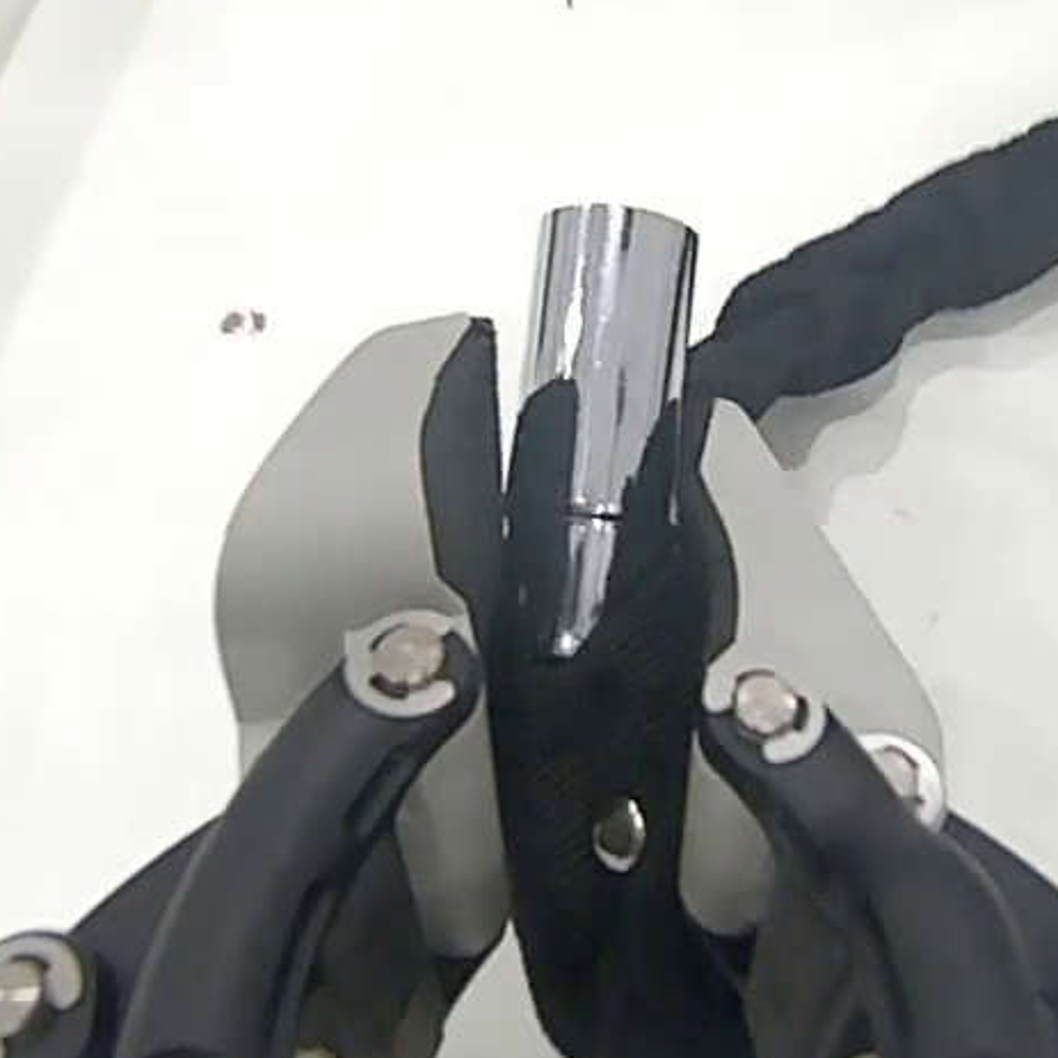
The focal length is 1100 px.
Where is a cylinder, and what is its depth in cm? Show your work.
Position in the image: (599, 419)
Endpoints: (580, 650), (615, 205)
Apparent size = sqrt((615 - 580)**2 + (650 - 205)**2) = 446 px
True size ~ 5.1 cm
Distance = focal length * true size / apparent size = 1100 * 5.1 / 446 = 12.6 cm
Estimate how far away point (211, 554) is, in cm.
18.5
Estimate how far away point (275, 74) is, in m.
0.24
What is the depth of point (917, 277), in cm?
18.2
